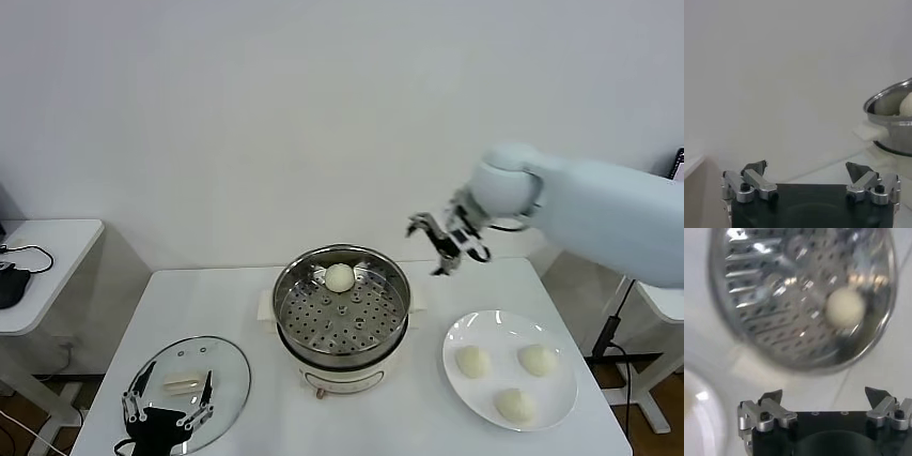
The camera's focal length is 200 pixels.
range to point (908,411) (centimeters): 14.8
camera proximity point (896,328) vs point (737,285): point (737,285)
the steamer at (796,296) vs point (706,347) farther: point (706,347)
point (715,286) range from camera (centimeters): 29.0
point (897,241) camera distance (centimeters): 61.2
camera depth of point (911,288) (centimeters): 63.7
